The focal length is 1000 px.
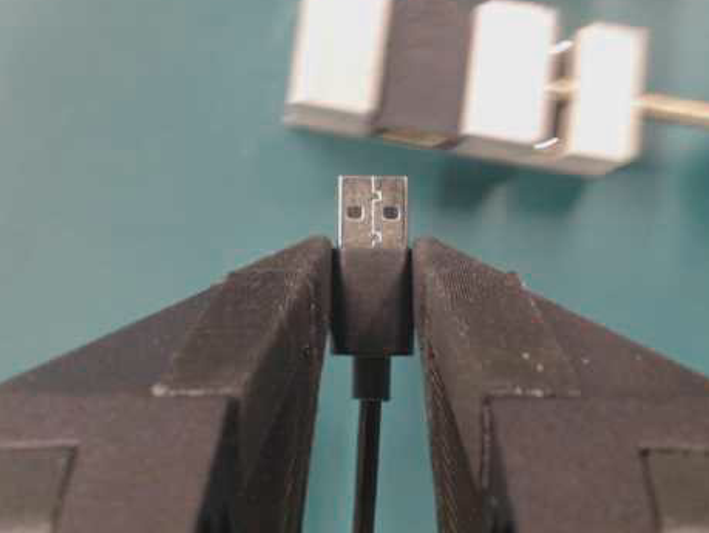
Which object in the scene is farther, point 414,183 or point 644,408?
point 414,183

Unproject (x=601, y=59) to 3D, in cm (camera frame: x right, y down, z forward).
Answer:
(4.6, -3.8, 18.5)

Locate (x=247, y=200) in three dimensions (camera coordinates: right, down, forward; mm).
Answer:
(-21, -13, 194)

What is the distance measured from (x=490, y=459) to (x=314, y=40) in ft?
0.369

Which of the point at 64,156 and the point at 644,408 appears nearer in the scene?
the point at 644,408

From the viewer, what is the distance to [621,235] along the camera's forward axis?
20.4cm

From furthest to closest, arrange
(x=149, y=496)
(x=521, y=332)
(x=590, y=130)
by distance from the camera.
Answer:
(x=590, y=130)
(x=521, y=332)
(x=149, y=496)

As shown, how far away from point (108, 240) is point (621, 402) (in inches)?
5.03

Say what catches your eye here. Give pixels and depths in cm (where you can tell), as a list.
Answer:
- connector (424, 64): 17.9 cm
- USB cable (373, 303)

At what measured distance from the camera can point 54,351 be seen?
185 millimetres

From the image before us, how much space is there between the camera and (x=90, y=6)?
19.4 centimetres

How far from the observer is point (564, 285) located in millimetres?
201

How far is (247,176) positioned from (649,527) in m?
0.138

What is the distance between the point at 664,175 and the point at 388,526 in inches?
3.58

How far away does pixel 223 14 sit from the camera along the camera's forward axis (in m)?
0.197

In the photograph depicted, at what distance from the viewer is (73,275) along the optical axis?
0.187 m

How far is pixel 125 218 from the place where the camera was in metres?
0.190

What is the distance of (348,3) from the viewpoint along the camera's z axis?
0.585ft
